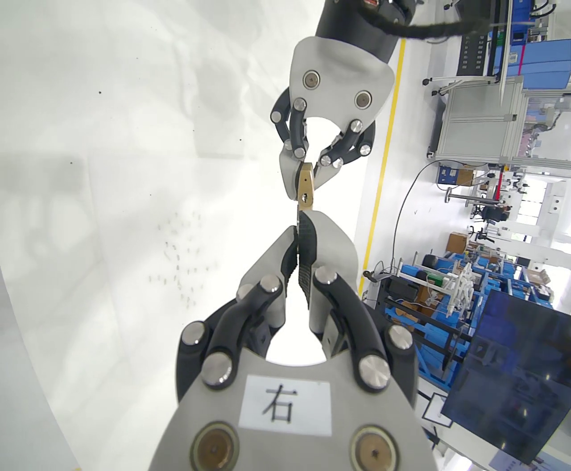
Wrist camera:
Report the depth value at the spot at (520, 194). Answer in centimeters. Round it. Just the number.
546
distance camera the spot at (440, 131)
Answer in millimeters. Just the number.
2957
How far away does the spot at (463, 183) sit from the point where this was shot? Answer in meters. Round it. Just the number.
3.31
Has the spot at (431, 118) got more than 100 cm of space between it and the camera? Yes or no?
Yes
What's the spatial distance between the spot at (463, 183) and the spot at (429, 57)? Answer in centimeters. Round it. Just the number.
203
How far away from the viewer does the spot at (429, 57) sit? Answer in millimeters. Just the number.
2290
